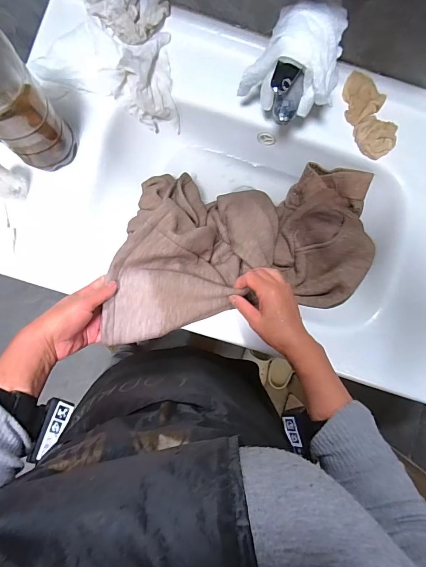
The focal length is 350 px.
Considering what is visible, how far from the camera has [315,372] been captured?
42.3cm

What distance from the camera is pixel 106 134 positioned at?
556mm

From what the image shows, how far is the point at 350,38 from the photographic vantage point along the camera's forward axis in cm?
50.5

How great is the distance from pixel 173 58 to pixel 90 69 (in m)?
0.135

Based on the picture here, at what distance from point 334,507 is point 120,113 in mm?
581

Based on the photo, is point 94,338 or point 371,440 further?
point 94,338

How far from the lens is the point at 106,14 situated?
1.758ft

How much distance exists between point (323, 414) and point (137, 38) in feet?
1.970

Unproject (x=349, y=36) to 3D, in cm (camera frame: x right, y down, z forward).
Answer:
(19.7, -35.8, 50.4)

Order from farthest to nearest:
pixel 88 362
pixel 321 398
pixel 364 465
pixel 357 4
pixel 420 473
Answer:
pixel 88 362 → pixel 420 473 → pixel 357 4 → pixel 321 398 → pixel 364 465

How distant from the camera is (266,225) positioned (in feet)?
1.835

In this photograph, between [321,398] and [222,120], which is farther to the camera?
[222,120]

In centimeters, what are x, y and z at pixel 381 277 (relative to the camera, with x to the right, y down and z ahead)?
(27.4, -0.9, 56.8)

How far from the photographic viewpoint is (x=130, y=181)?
608mm

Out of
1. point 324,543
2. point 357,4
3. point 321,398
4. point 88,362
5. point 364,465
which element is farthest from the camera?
point 88,362

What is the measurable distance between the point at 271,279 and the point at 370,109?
316 mm

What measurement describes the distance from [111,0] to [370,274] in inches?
23.38

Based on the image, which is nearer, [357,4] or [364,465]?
[364,465]

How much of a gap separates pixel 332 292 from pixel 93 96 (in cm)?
50.0

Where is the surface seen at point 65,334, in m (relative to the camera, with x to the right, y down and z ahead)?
(-0.181, 0.062, 0.425)

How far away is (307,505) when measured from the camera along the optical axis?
0.635 ft

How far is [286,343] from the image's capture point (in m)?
0.447

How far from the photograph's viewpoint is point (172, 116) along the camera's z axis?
59.3cm
